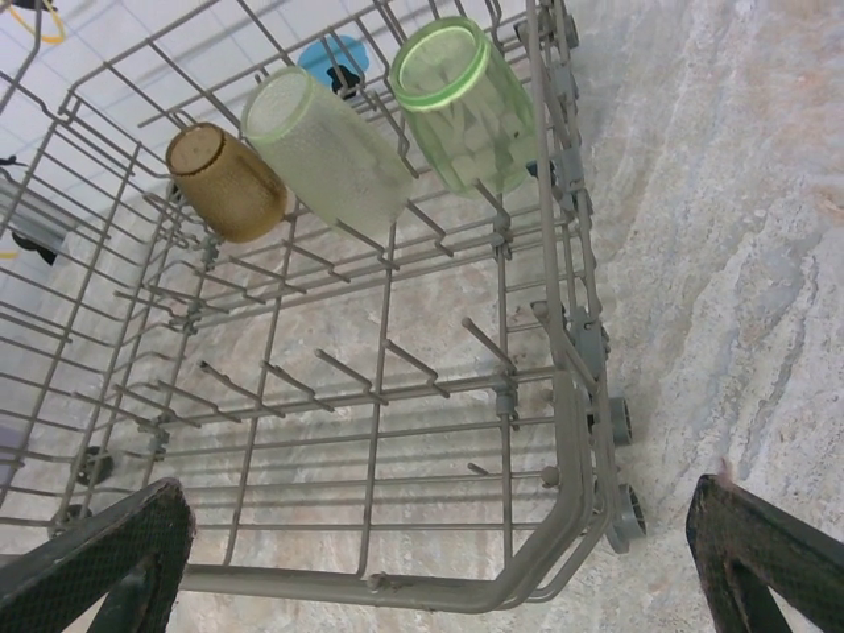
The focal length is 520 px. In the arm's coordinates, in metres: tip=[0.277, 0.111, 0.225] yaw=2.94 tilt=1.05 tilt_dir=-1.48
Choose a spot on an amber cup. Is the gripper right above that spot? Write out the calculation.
Amber cup: at (227, 182)
Going straight down, the gripper lands at: (539, 541)
Error right in the image: about -0.224 m
Error up in the image: about 0.267 m
Image right, in the arm's axes = (cos(yaw), sin(yaw)) = (cos(2.94), sin(2.94)) = (-0.980, 0.200)
Image up, in the arm's axes = (-sin(yaw), cos(yaw)) = (-0.200, -0.980)
Move = error right * image right + error up * image up = -0.224 * (-0.980, 0.200) + 0.267 * (-0.200, -0.980) = (0.166, -0.306) m
New position = tip + move = (0.277, 0.111) + (0.166, -0.306) = (0.443, -0.195) m
Length of the move = sqrt(0.166^2 + (-0.306)^2) = 0.348 m
Lined up (within 0.02 m)? 0.348 >= 0.02, so no
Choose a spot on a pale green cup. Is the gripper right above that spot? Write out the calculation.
Pale green cup: at (331, 148)
Going straight down, the gripper lands at: (539, 541)
Error right in the image: about -0.119 m
Error up in the image: about 0.244 m
Image right, in the arm's axes = (cos(yaw), sin(yaw)) = (cos(2.94), sin(2.94)) = (-0.980, 0.200)
Image up, in the arm's axes = (-sin(yaw), cos(yaw)) = (-0.200, -0.980)
Move = error right * image right + error up * image up = -0.119 * (-0.980, 0.200) + 0.244 * (-0.200, -0.980) = (0.068, -0.263) m
New position = tip + move = (0.277, 0.111) + (0.068, -0.263) = (0.345, -0.152) m
Length of the move = sqrt(0.068^2 + (-0.263)^2) = 0.272 m
Lined up (within 0.02 m)? 0.272 >= 0.02, so no
